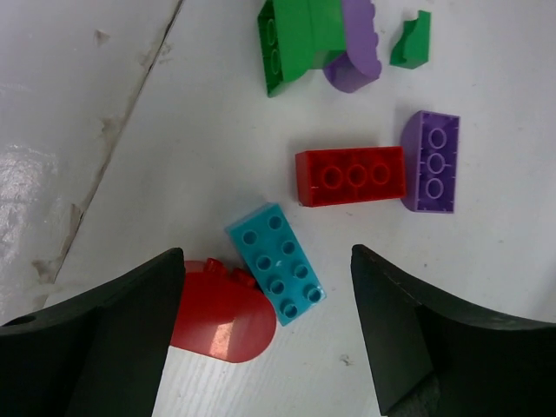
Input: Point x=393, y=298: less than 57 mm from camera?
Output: No
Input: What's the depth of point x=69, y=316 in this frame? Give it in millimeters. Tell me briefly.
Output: Around 78 mm.
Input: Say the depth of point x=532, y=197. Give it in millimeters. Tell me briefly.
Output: Around 275 mm.
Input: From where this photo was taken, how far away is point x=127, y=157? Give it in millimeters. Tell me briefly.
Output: Close to 183 mm.
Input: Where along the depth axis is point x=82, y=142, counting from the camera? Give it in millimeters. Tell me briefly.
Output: About 176 mm.
